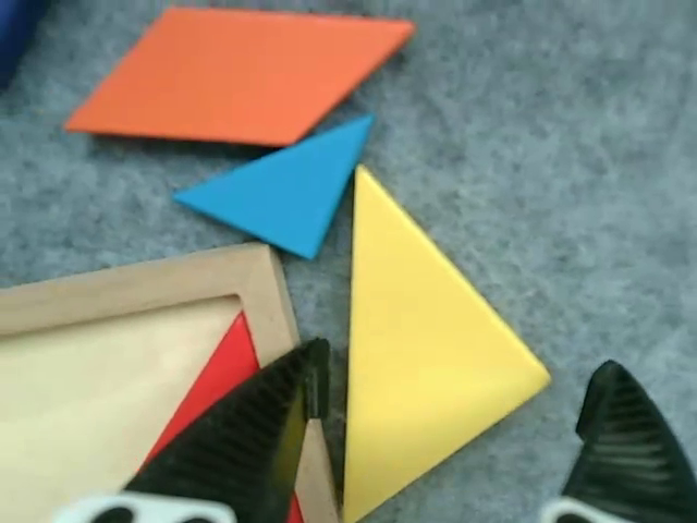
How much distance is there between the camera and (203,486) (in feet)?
0.256

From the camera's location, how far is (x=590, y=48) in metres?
0.105

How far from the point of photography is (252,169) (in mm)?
107

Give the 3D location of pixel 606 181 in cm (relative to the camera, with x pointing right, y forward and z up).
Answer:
(5.6, 11.3, 1.8)

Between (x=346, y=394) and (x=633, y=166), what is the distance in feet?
0.294

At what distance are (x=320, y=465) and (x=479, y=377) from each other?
0.156 ft

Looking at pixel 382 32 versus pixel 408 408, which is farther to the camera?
pixel 408 408

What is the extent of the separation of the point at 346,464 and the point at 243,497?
55 millimetres

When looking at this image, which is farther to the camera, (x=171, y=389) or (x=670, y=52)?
(x=171, y=389)

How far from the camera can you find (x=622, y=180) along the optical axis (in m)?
0.113

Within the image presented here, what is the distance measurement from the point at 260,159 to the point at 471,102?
0.157 feet

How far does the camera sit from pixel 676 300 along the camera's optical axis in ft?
0.398

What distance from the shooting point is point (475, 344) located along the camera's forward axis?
0.386 feet

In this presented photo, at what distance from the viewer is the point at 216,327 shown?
0.404 ft

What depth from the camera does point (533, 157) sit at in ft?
0.368

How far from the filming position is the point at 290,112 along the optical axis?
0.334 ft

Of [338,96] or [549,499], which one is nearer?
[338,96]

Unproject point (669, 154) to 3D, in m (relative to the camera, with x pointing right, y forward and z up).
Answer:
(0.069, 0.111, 0.024)

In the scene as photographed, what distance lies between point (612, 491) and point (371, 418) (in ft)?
0.193

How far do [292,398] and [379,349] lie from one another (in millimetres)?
27

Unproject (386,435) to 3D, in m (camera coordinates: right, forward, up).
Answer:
(0.006, 0.125, -0.044)
